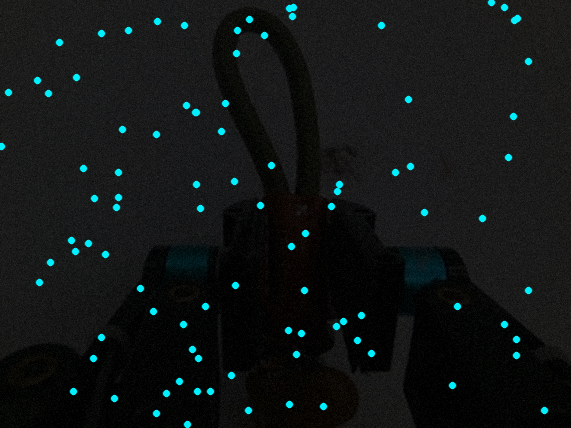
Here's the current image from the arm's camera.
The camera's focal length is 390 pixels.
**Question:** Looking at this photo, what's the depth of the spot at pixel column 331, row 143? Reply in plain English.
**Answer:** The camera's distance to the spot at pixel column 331, row 143 comes out to 0.19 metres.

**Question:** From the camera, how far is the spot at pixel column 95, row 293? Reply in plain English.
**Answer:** By my estimate, the spot at pixel column 95, row 293 is 0.14 metres from the camera.

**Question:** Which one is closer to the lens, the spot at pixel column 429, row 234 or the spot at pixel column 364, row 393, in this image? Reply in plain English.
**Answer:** In the comparison between the spot at pixel column 429, row 234 and the spot at pixel column 364, row 393, the closer to the camera is the spot at pixel column 364, row 393.

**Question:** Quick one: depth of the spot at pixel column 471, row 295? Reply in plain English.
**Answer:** The distance from the camera to the spot at pixel column 471, row 295 is 0.07 metres.

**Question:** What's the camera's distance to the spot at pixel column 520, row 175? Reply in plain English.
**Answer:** The camera is separated from the spot at pixel column 520, row 175 by 0.21 metres.

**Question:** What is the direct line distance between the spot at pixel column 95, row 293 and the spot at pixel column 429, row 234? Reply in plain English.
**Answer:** Measured in 3D, the distance from the spot at pixel column 95, row 293 to the spot at pixel column 429, row 234 is 0.14 metres.

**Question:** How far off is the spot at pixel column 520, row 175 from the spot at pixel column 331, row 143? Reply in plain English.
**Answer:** Going straight from the spot at pixel column 331, row 143 to the spot at pixel column 520, row 175 covers 0.10 metres.

